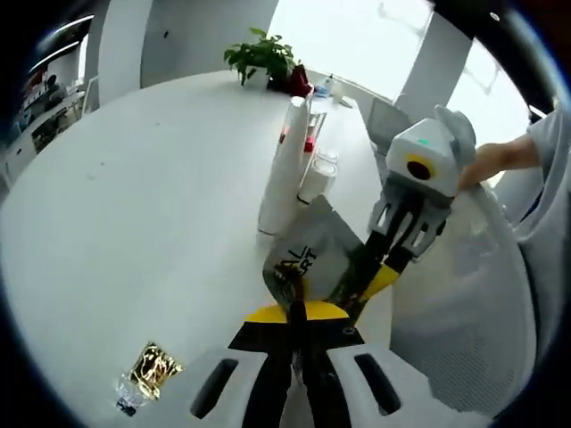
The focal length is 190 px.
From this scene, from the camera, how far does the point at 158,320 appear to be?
0.139 meters

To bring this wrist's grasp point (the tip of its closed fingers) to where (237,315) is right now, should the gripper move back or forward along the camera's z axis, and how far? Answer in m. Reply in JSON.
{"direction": "forward", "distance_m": 0.049}

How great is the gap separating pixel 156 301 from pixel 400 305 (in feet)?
1.058

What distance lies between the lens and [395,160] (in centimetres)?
14.4

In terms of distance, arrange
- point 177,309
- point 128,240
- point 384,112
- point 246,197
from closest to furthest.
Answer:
1. point 177,309
2. point 128,240
3. point 246,197
4. point 384,112

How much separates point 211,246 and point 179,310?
0.090 m

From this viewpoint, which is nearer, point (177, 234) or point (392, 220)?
point (392, 220)

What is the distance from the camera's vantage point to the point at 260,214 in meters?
0.201

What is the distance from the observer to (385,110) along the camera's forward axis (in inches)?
51.72

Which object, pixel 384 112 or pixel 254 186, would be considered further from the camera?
pixel 384 112

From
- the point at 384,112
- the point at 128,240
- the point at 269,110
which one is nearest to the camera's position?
the point at 128,240

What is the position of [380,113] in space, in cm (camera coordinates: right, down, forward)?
(78.9, -86.8, 132.8)

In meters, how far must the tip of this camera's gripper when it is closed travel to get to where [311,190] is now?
0.097

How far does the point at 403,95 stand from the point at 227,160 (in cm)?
243.7

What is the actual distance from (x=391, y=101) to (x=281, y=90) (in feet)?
5.844

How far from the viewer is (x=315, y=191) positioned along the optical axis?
181 mm

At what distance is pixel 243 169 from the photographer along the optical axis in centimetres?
33.3

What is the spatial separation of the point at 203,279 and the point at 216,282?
15 mm

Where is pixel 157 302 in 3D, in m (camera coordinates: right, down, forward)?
(-0.142, 0.096, 0.151)

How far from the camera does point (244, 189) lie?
0.984 ft

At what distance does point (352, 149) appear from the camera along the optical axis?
0.547 m

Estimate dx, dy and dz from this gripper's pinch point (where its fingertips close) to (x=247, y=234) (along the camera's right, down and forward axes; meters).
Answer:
(-0.052, -0.023, 0.120)

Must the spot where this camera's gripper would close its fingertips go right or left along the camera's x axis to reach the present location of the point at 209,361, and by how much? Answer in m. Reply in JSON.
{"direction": "left", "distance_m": 0.025}

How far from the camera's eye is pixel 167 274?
176mm

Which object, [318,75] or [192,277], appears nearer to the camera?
[192,277]

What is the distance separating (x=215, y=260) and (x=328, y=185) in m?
0.153

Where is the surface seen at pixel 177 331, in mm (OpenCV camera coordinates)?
(-113, 119, 140)
